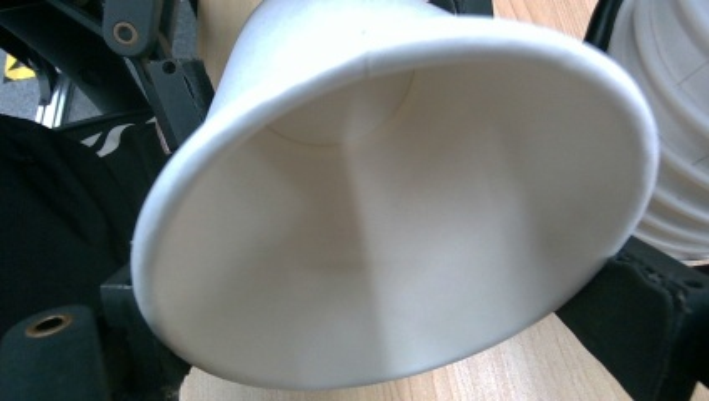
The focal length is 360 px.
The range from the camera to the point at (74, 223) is 26 centimeters.
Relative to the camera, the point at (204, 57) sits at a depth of 28 centimeters.
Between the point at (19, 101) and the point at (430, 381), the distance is 137 centimeters.
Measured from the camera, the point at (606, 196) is 7 centimeters away.
